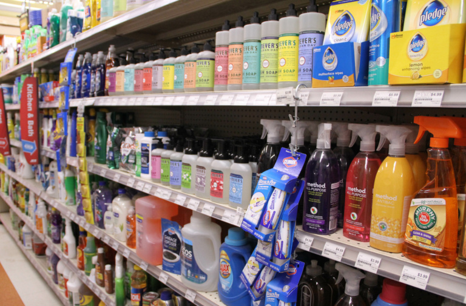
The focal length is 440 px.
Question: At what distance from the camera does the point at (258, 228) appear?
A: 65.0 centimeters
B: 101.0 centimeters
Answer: B

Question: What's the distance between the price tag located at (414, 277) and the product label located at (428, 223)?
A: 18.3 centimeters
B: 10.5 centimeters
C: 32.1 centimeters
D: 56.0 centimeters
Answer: B

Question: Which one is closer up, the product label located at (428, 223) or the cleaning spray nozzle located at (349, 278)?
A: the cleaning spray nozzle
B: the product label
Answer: B

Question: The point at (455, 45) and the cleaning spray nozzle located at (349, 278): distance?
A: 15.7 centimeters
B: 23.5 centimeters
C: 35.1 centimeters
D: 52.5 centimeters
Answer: D

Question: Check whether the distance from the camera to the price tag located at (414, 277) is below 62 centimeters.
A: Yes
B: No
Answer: B

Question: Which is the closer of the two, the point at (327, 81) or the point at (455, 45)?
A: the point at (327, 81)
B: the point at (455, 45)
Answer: B

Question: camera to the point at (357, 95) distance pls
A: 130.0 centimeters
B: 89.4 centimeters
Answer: B

